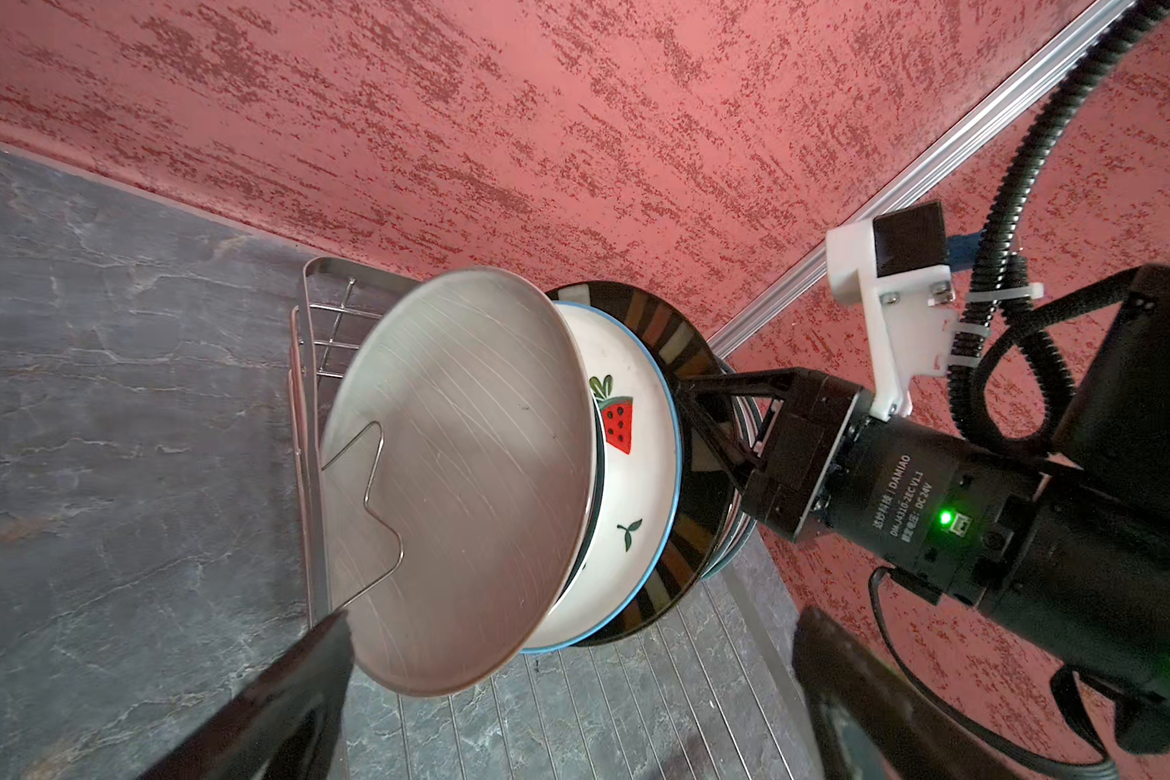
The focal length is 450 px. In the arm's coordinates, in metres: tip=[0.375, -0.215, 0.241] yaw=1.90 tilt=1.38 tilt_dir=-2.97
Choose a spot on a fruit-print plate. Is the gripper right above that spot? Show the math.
Fruit-print plate: at (624, 376)
Spot straight below the gripper: below the picture
Offset right in the picture: about 0.077 m
Offset up in the picture: about 0.176 m
Picture right, in the arm's axes = (cos(yaw), sin(yaw)) = (cos(1.90), sin(1.90)) = (-0.323, 0.946)
Picture up, in the arm's axes = (-sin(yaw), cos(yaw)) = (-0.946, -0.323)
Move = offset right * picture right + offset up * picture up = 0.077 * (-0.323, 0.946) + 0.176 * (-0.946, -0.323) = (-0.191, 0.016) m
Goal = tip + move = (0.375, -0.215) + (-0.191, 0.016) = (0.184, -0.199) m
Distance to move = sqrt((-0.191)^2 + 0.016^2) = 0.192 m
Lined up (within 0.02 m)? 0.192 >= 0.02, so no
